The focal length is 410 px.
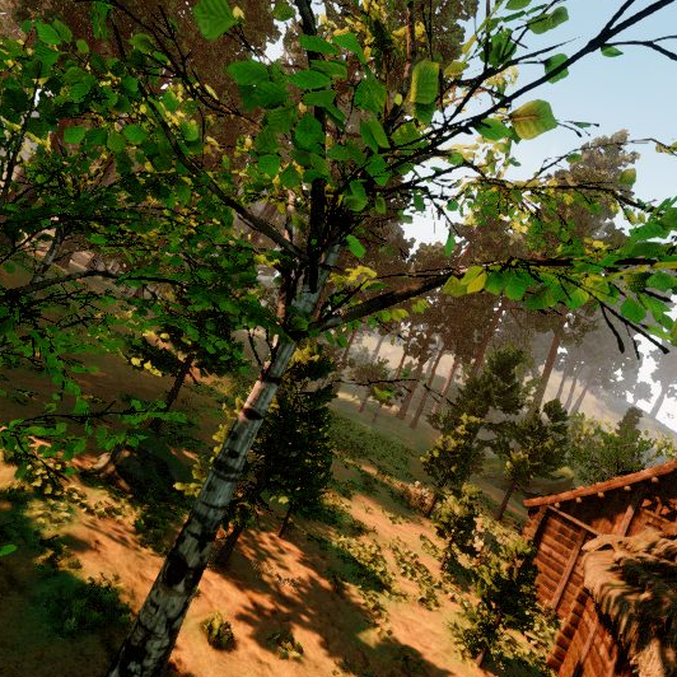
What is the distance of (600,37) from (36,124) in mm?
5287

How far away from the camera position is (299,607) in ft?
34.8

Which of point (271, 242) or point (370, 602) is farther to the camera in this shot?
point (271, 242)

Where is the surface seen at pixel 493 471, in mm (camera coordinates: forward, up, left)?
(43260, -14262, -16646)

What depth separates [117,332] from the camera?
89.4ft

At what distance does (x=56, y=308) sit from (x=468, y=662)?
25.1 meters

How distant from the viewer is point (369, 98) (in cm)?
319

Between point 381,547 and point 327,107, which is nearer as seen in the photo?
point 327,107

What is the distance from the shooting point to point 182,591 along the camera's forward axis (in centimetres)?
555

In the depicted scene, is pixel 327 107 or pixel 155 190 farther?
pixel 155 190

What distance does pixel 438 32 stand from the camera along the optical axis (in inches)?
1478

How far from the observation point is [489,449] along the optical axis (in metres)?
68.5

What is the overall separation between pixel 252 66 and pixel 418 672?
1287 centimetres

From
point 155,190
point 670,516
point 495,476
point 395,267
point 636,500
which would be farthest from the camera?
point 395,267

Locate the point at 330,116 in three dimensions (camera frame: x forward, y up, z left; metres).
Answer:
(3.64, 1.98, 0.07)

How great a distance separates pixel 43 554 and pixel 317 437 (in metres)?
5.78

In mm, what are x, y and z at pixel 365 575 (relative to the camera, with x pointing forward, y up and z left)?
(13403, -7807, -920)

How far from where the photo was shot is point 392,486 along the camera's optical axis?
25113 millimetres

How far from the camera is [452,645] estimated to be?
11.6m

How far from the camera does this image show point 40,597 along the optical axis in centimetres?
711

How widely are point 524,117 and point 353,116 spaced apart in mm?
86835

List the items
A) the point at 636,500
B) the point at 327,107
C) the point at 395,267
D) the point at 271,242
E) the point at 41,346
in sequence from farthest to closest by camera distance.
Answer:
the point at 271,242
the point at 395,267
the point at 636,500
the point at 327,107
the point at 41,346

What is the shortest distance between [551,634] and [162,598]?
15264 mm
